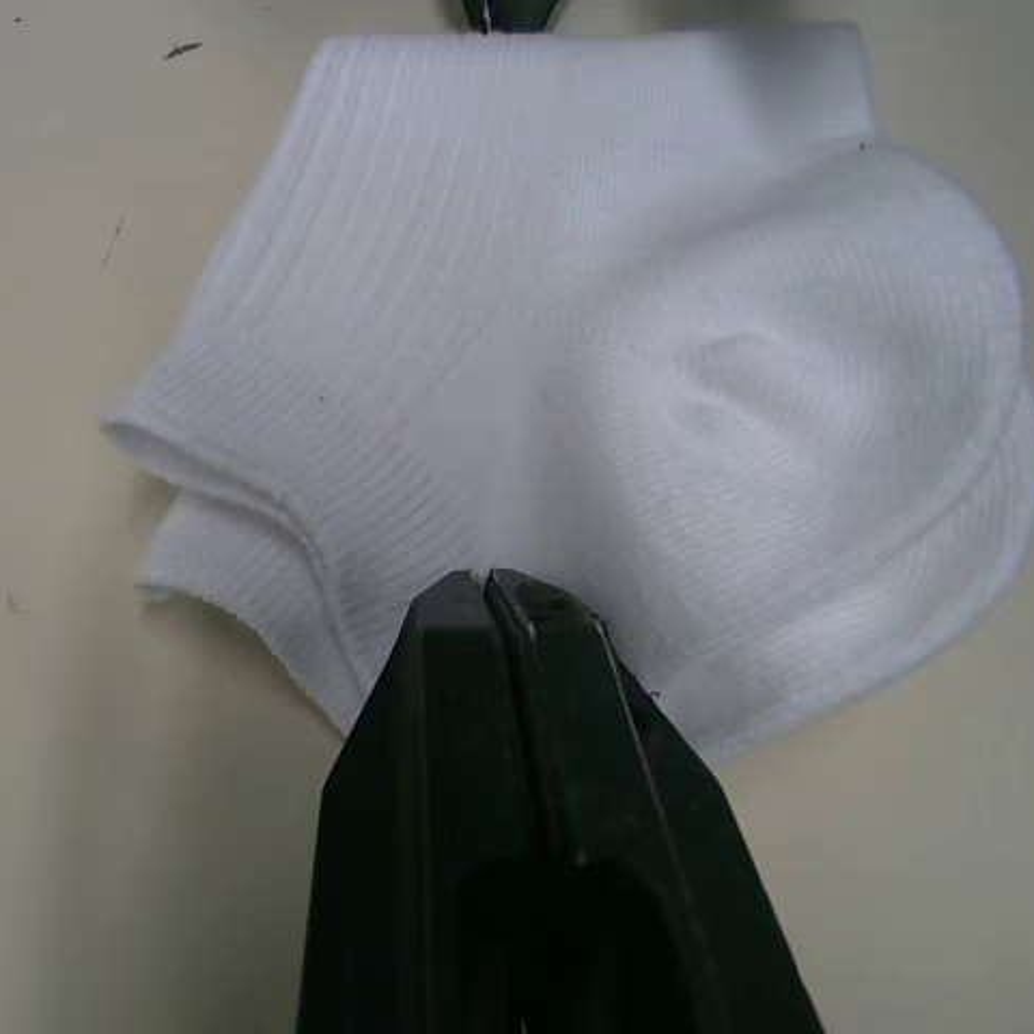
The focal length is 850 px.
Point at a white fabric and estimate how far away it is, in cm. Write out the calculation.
Position in the image: (612, 317)
Endpoints: (117, 409), (1027, 388)
Span in pixels = sqrt((1027 - 117)^2 + (409 - 388)^2) = 910 px
Physical span ≈ 9.9 cm
Distance = focal length * physical span / span in pixels = 850 * 9.9 / 910 = 9.2 cm
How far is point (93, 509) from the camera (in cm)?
11.9
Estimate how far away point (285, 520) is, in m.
0.096
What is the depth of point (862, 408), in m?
0.091
